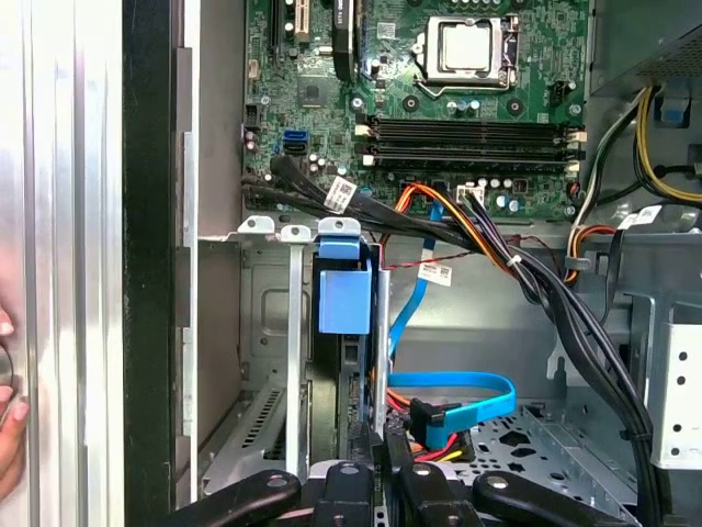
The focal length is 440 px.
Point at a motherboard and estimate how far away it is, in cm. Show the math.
Position in the image: (454, 96)
Endpoints: (246, 110), (584, 110)
Apparent size = 584 − 246 = 338 px
Physical size ≈ 24.0 cm
Distance = focal length × physical size ÷ apparent size = 440 × 24.0 ÷ 338 = 31.2 cm
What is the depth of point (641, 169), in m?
0.286
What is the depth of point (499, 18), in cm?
30.4
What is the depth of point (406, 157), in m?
0.281
